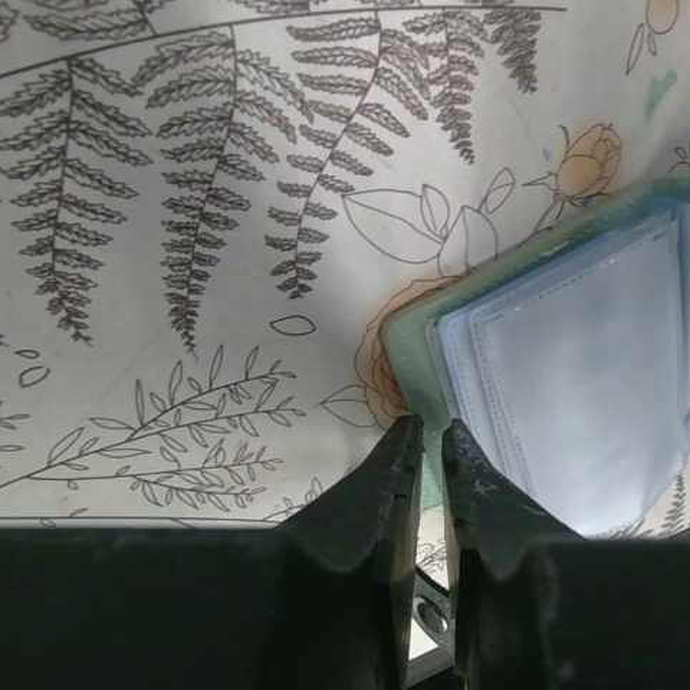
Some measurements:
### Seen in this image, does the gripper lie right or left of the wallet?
left

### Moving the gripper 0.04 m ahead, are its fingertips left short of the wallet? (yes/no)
no

